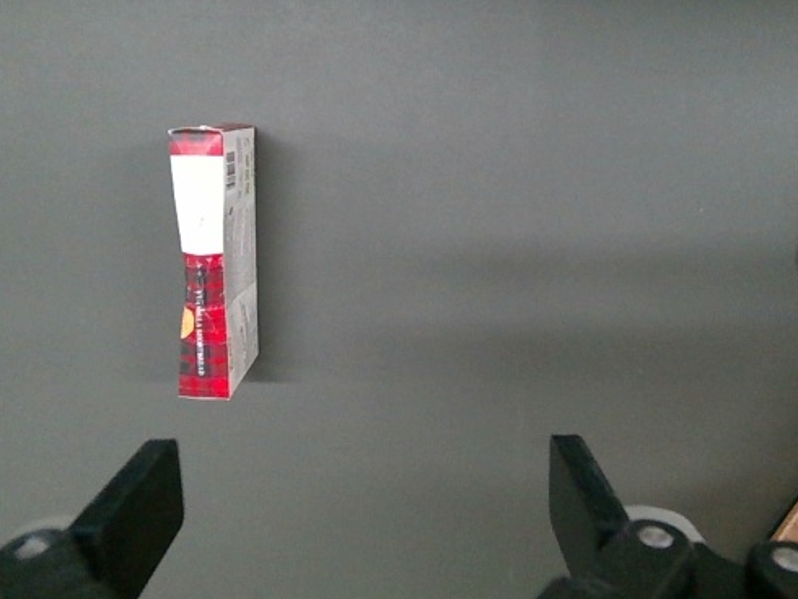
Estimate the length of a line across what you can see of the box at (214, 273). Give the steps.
Physical size ≈ 20.3 cm
Edges: (211, 128), (217, 399)
Apparent size = √((217 − 211)² + (399 − 128)²) = 271 px
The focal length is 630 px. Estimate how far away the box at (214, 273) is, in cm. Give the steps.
Depth = focal length × physical size / apparent size = 630 × 20.3 / 271 = 47.2 cm
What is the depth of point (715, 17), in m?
0.510
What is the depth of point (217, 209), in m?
0.446
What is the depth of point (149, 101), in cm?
52.2
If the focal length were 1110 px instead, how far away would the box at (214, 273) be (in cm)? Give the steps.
Depth = focal length × physical size / apparent size = 1110 × 20.3 / 271 = 83.1 cm
